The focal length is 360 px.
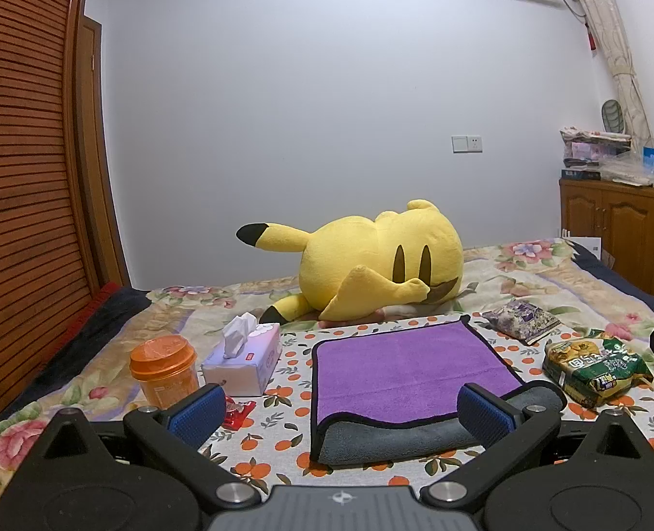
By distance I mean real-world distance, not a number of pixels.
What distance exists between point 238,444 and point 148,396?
124mm

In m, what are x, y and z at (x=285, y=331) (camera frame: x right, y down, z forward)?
(-0.092, 0.143, 0.781)

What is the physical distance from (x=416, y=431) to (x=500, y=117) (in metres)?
1.876

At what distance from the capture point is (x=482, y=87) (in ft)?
5.464

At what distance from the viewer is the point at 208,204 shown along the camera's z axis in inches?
71.80

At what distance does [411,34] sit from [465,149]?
0.708 m

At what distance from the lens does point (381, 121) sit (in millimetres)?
1729

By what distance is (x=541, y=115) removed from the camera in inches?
65.93

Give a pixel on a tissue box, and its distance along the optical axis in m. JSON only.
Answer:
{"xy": [246, 360], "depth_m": 0.495}

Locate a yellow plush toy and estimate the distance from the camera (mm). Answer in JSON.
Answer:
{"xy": [379, 268], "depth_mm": 775}

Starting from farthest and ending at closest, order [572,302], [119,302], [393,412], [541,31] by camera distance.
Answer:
[541,31] > [119,302] > [572,302] > [393,412]

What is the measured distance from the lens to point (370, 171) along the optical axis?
1787 millimetres

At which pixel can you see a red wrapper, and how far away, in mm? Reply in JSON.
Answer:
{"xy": [239, 411], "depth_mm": 449}

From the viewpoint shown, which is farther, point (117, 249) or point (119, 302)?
point (117, 249)

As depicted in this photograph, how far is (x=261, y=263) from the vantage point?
189.4 centimetres

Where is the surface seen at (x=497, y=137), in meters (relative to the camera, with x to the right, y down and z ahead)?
(0.912, -0.724, 1.722)

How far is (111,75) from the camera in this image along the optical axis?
1.641 metres

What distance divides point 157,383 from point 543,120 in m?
2.179

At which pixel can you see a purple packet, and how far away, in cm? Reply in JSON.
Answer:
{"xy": [522, 321], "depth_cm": 55.9}

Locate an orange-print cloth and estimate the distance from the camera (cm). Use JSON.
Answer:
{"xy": [288, 394], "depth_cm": 49.3}

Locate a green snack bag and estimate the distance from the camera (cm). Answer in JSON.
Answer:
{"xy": [592, 365], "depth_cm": 36.6}

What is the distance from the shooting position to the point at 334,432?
0.349m

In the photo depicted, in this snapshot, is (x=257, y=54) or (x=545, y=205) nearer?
(x=257, y=54)
